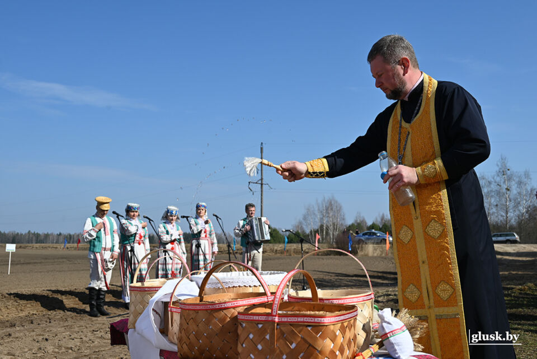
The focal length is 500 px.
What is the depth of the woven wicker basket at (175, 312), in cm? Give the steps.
Edge pixels: (217, 275), (164, 332)
Actual size ≈ 36.9 cm
Size in pixels = sqrt((217 - 164)^2 + (332 - 275)^2) = 78 px
Distance from the camera = focal length * actual size / size in pixels = 500 * 36.9 / 78 = 236.5 cm
